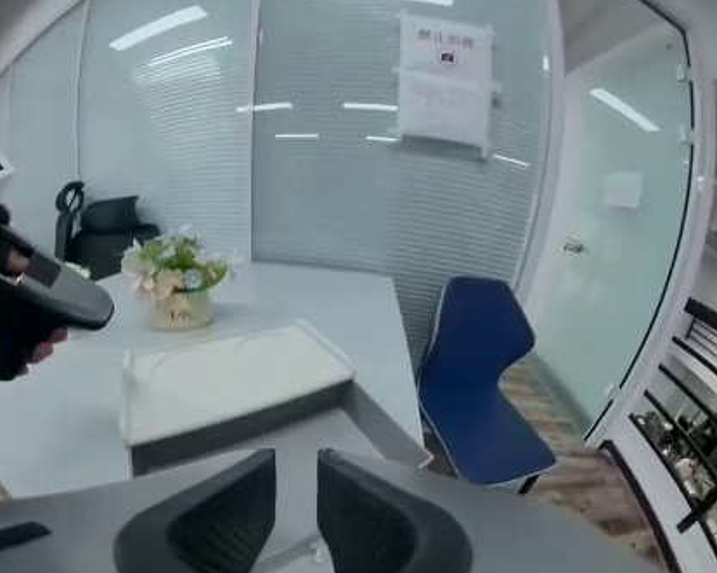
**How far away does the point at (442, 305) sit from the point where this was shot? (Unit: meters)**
0.82 m

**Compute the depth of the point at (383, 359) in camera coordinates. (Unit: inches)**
18 in

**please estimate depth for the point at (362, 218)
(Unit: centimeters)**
99 cm

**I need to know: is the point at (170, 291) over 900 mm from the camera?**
no

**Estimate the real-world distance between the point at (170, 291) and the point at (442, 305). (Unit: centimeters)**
74 cm

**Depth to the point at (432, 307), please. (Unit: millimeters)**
1064 mm

